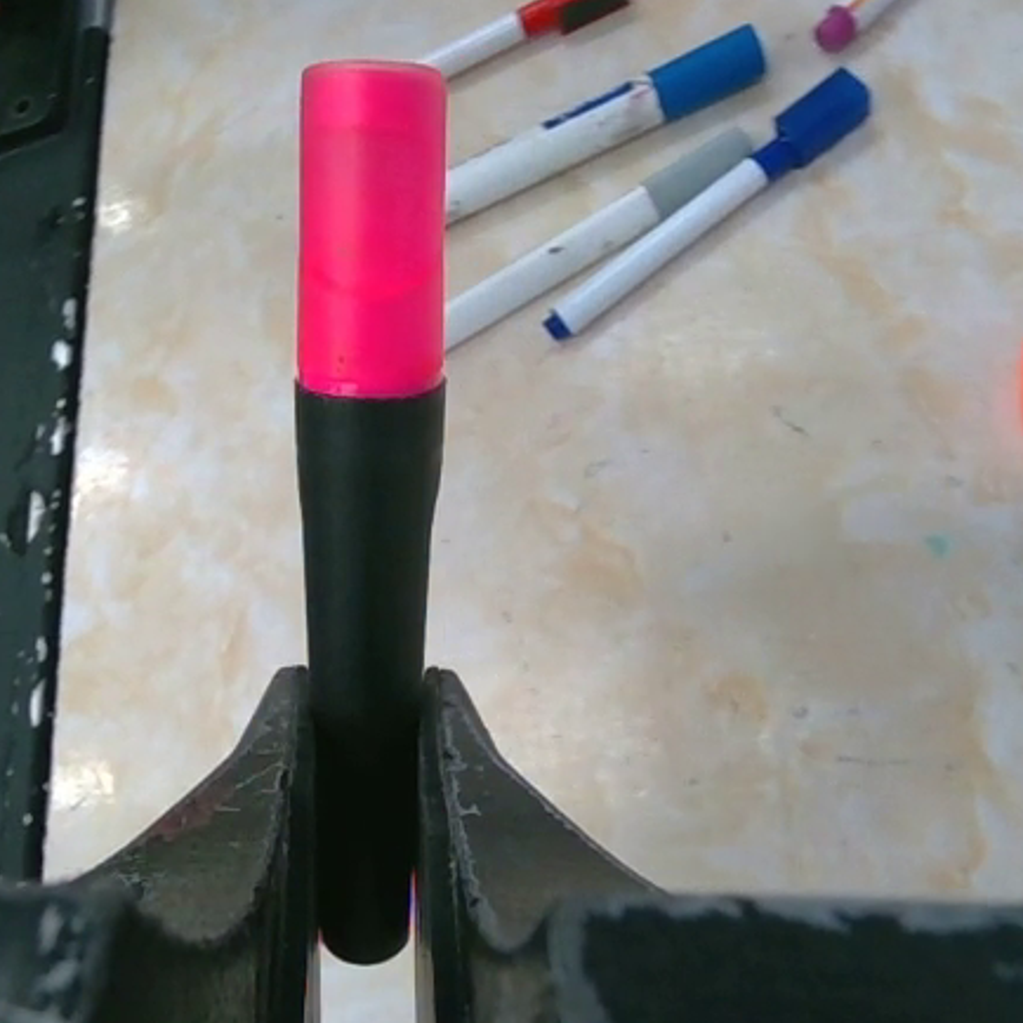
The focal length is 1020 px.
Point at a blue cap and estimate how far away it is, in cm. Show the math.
Location: (717, 67)
Edge pixels: (658, 97), (762, 48)
Span in the image = sqrt((762 - 658)**2 + (97 - 48)**2) = 115 px
True span ~ 3.1 cm
Distance from the camera = focal length * true span / span in the image = 1020 * 3.1 / 115 = 27.5 cm
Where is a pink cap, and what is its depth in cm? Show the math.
Location: (371, 102)
Edge pixels: (369, 397), (373, 62)
Span in the image = sqrt((373 - 369)**2 + (397 - 62)**2) = 335 px
True span ~ 3.2 cm
Distance from the camera = focal length * true span / span in the image = 1020 * 3.2 / 335 = 9.7 cm
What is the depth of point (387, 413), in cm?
10.5
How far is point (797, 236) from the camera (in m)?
0.277
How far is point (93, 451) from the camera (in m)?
0.350
